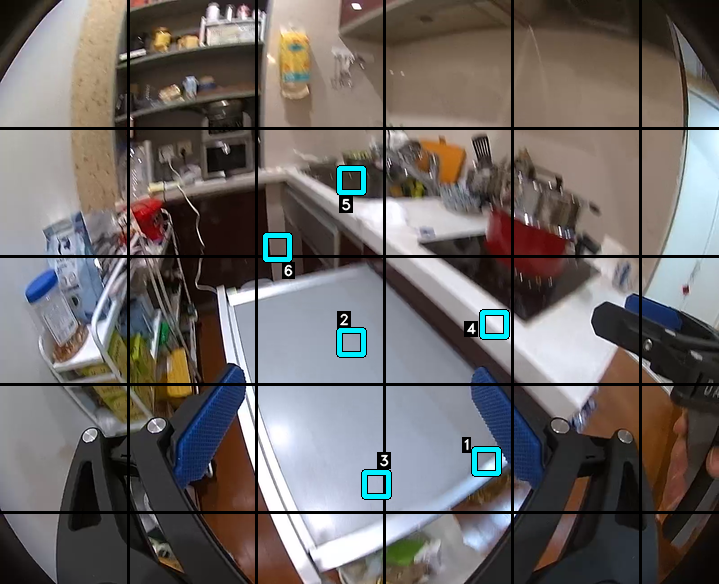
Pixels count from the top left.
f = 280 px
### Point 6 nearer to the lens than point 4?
no

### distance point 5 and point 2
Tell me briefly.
Just about 39.2 inches.

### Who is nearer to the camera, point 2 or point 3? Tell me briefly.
It's point 3.

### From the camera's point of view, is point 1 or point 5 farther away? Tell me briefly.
Point 5 is further away.

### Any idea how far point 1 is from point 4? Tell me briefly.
roughly 7.9 inches

